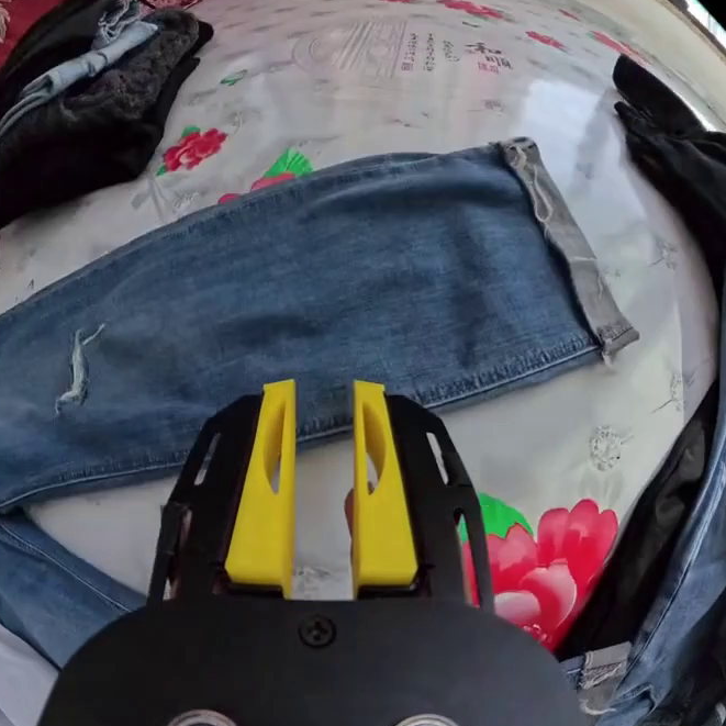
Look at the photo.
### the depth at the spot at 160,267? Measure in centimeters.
26.1

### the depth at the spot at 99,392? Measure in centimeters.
22.6

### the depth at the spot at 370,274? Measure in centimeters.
26.5

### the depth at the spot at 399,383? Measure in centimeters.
24.5

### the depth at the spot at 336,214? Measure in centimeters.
27.2

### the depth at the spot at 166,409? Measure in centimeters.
23.0

